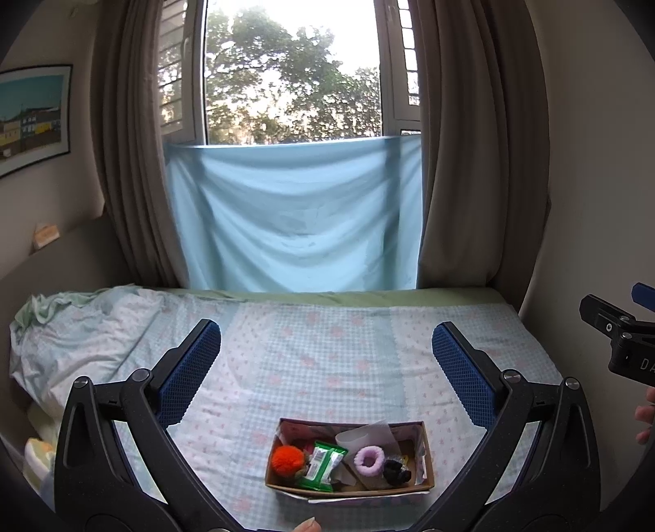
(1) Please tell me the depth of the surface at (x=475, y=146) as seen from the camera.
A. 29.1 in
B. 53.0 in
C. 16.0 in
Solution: A
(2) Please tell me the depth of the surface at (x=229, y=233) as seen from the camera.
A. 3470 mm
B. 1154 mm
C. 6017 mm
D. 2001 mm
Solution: B
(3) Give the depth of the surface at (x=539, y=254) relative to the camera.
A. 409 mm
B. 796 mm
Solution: B
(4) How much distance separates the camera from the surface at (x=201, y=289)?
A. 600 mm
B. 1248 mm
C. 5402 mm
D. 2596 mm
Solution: B
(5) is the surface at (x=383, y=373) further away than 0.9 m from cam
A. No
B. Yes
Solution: A
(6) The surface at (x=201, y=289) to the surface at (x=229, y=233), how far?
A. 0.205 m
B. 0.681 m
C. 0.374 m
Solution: C
